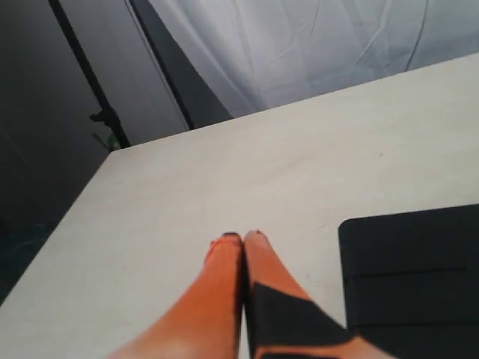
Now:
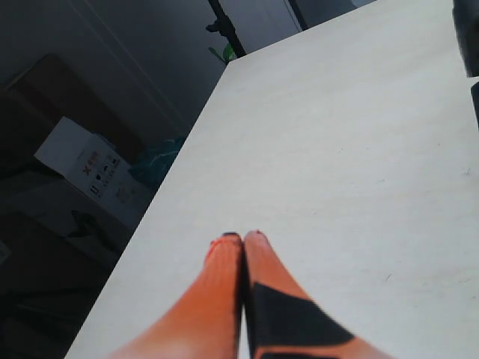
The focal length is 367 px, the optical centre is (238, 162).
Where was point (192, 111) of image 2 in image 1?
[69, 195]
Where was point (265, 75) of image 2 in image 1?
[147, 168]
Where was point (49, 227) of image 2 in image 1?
out of view
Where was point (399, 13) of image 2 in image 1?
[264, 128]
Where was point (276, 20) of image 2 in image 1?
[165, 116]
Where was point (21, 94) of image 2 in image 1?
out of view
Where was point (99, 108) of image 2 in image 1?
out of view
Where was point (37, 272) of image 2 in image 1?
out of view
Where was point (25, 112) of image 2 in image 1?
out of view
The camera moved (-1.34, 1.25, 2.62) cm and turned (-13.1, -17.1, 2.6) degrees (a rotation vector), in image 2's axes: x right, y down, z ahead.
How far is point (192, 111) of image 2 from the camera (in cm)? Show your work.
In image 1: (69, 195)
Lens distortion: small
With the camera's turn undone = (69, 195) rotated by (13.1, 17.1, -2.6) degrees = (189, 116)
Shift in y = 116 - 111 = 5 px, too small to triangulate
Depth by eye: about 172.3 cm
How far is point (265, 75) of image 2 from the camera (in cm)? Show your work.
In image 1: (147, 168)
Lens distortion: small
With the camera's turn undone = (147, 168) rotated by (13.1, 17.1, -2.6) degrees = (256, 85)
Shift in y = 85 - 75 = 10 px
Pixels from centre = 85 - 162 = -77 px
Depth = (focal length * move down - pixels from centre * move ahead) / shift = (367 * 1.25 - (-77) * 2.62) / 10 = (458.75 - (-201.74)) / 10 = 660.49 / 10 = 66.0 cm
